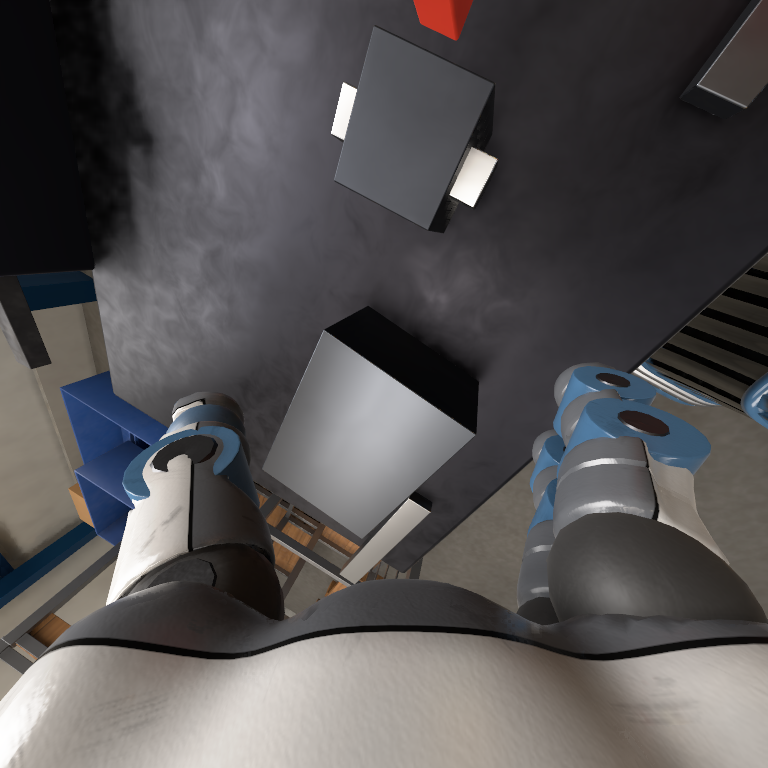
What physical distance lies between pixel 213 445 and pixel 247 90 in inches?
22.64

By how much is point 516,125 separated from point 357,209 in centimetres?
22.6

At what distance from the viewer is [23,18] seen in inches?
16.63

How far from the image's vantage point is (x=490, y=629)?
0.029 meters

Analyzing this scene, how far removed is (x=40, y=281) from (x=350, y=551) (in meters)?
2.735

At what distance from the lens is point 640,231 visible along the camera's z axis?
338 millimetres

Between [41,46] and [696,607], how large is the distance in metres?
0.927

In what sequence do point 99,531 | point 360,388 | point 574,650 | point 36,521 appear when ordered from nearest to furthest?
1. point 574,650
2. point 360,388
3. point 99,531
4. point 36,521

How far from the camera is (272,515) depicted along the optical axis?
2.273 m

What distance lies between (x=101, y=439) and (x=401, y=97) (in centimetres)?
282.7

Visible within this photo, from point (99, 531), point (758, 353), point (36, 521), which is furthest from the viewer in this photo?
point (36, 521)

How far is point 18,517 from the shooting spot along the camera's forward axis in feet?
8.323

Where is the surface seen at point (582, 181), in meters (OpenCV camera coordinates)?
(0.242, -0.246, 0.335)

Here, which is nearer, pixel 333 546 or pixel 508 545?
pixel 508 545

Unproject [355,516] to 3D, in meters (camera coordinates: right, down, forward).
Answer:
(-0.053, 0.245, 0.509)

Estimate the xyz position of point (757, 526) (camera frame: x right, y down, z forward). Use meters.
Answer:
(1.716, 0.655, 1.265)

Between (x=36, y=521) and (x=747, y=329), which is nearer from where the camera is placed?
(x=747, y=329)

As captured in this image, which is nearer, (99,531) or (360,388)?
(360,388)

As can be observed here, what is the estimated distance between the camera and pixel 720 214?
312 mm

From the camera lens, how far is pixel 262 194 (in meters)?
0.462

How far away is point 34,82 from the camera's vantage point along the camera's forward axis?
0.459 meters

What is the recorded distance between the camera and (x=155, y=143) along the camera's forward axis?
0.482m

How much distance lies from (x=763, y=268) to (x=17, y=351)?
2.066 meters
